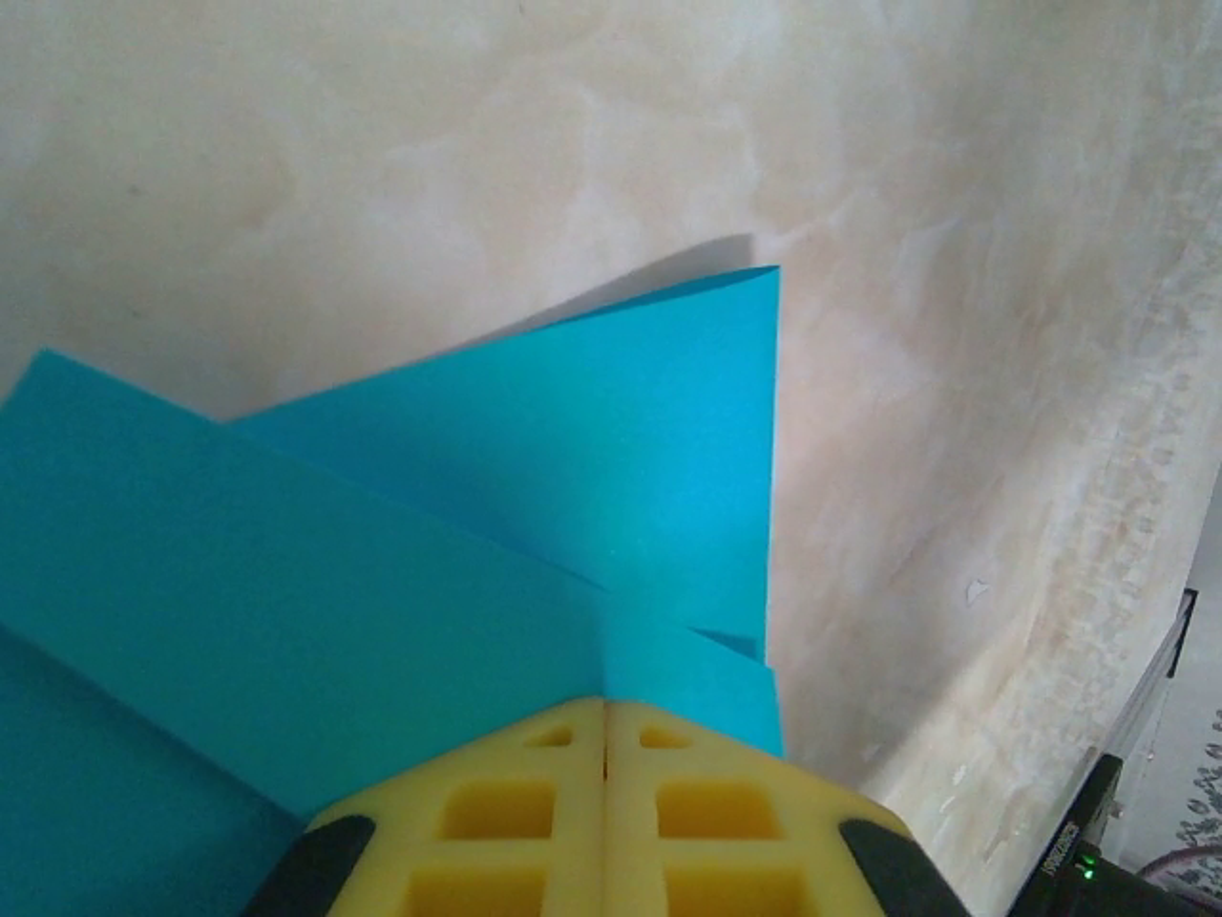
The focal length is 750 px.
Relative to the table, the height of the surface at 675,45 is 0 cm.
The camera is 6 cm above the table.
